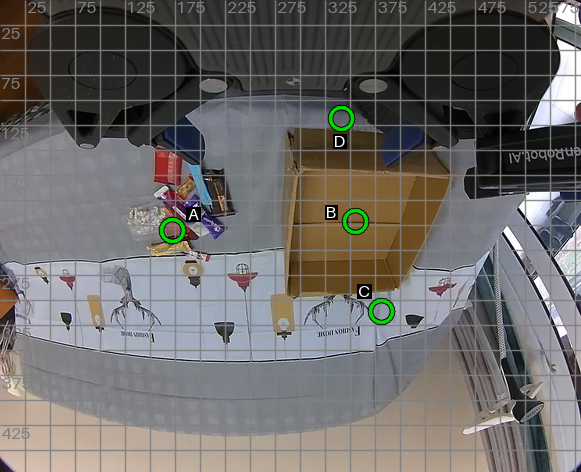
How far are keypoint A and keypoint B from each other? Best guess: 42.5 centimetres.
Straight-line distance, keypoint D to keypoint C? My estimate is 53.7 centimetres.
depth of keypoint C It's 72.1 centimetres away.
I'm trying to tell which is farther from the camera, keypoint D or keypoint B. Keypoint B, by depth.
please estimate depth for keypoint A That's 59.7 centimetres.
